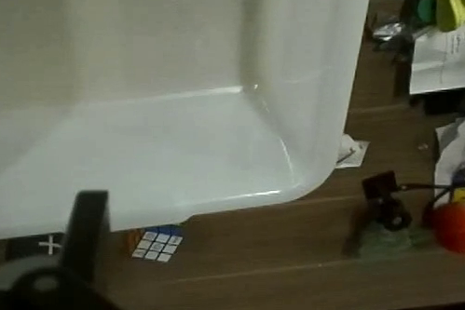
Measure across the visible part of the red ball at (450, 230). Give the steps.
Physical size: about 7.7 cm
Opposite edges: (448, 250), (454, 202)
Size in pixels = sqrt((454 - 448)^2 + (250 - 202)^2) = 48 px
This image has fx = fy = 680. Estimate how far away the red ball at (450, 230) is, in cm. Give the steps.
Depth = focal length * physical size / size in pixels = 680 * 7.7 / 48 = 109.1 cm
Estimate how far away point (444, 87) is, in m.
0.860
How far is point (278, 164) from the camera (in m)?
0.453
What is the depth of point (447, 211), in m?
1.043
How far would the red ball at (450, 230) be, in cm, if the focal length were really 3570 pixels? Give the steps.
Depth = focal length * physical size / size in pixels = 3570 * 7.7 / 48 = 572.7 cm
